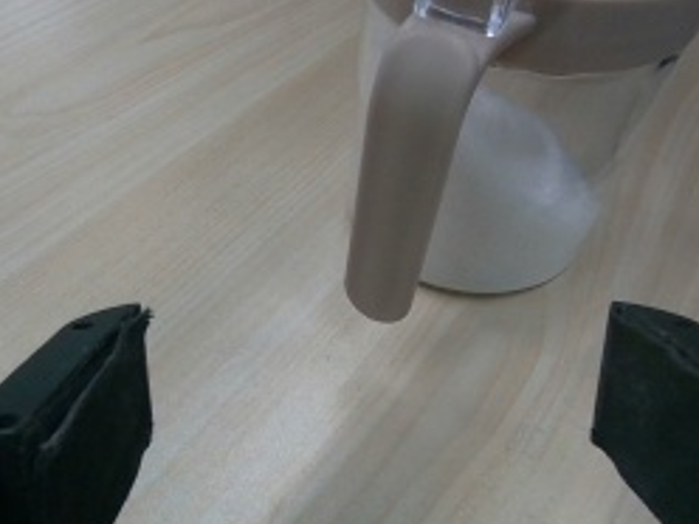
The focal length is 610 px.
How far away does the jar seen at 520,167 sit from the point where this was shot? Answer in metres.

0.156 m

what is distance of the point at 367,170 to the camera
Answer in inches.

5.0 in

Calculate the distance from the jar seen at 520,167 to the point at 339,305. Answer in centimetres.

6.5 cm

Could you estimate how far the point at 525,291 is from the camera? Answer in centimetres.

19.2 cm

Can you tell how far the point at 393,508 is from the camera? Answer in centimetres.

14.4 cm

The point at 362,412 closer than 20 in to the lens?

yes

